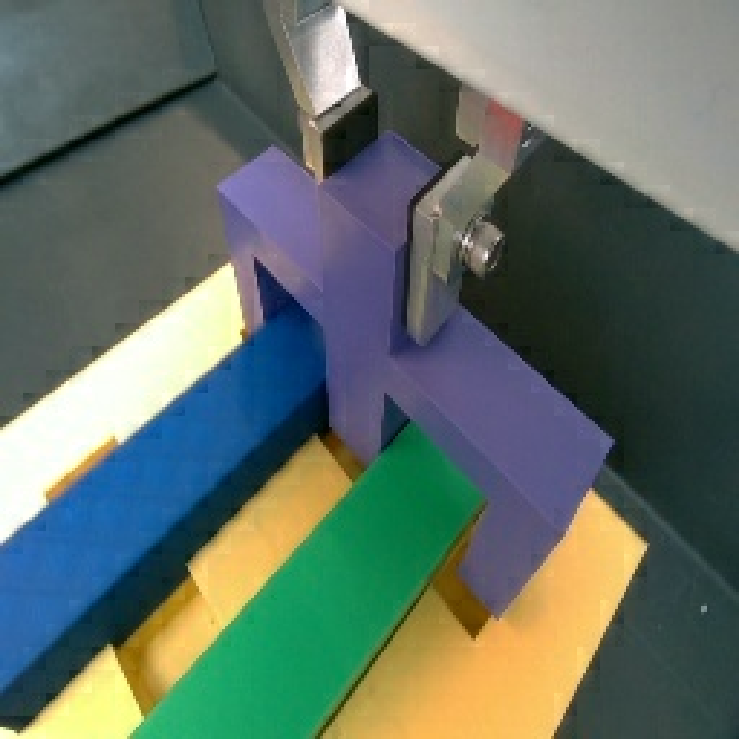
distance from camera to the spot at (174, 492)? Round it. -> 17 centimetres.
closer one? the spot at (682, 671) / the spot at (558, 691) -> The spot at (558, 691).
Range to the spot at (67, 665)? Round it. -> 16 centimetres.
